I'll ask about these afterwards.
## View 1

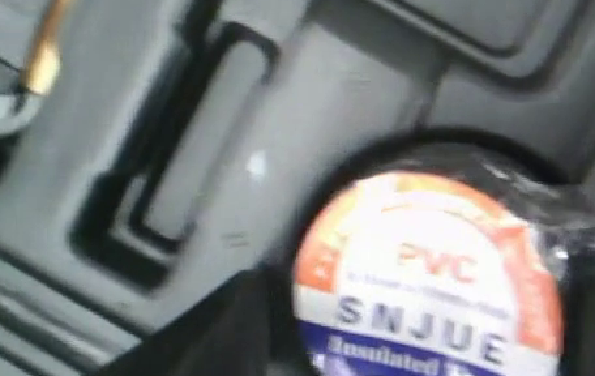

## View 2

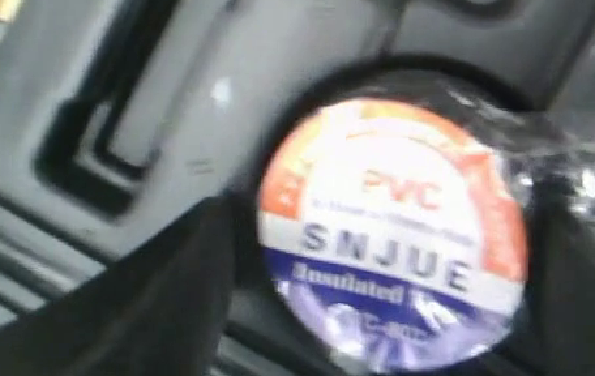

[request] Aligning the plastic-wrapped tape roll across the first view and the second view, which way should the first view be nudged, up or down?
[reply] up
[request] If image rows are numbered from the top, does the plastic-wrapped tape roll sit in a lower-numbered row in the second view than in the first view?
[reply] yes
